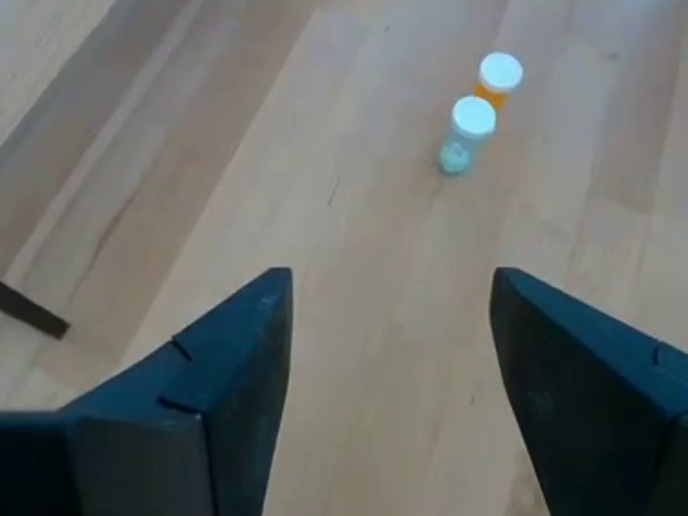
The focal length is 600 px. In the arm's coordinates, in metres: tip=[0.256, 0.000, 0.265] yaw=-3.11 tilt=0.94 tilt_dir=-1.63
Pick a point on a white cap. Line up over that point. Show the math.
White cap: at (500, 74)
Spot straight below the gripper: (296, 497)
Error right in the image ≈ 0.115 m
Error up in the image ≈ 0.231 m
Image right, in the arm's axes = (cos(yaw), sin(yaw)) = (cos(-3.11), sin(-3.11)) = (-1.000, -0.032)
Image up, in the arm's axes = (-sin(yaw), cos(yaw)) = (0.032, -1.000)
Move = error right × image right + error up × image up = 0.115 × (-1.000, -0.032) + 0.231 × (0.032, -1.000) = (-0.108, -0.235) m
New position = tip + move = (0.256, 0.000) + (-0.108, -0.235) = (0.148, -0.235) m
Distance to move = √((-0.108)² + (-0.235)²) = 0.259 m
Lined up already (within 0.02 m)? 0.259 ≥ 0.02, so no
